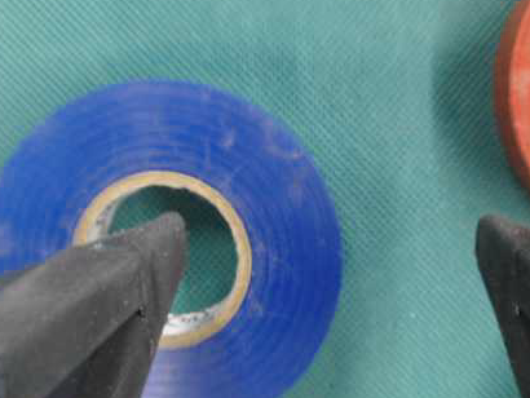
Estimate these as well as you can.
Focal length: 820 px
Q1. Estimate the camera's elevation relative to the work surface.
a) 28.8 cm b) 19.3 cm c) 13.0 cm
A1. b

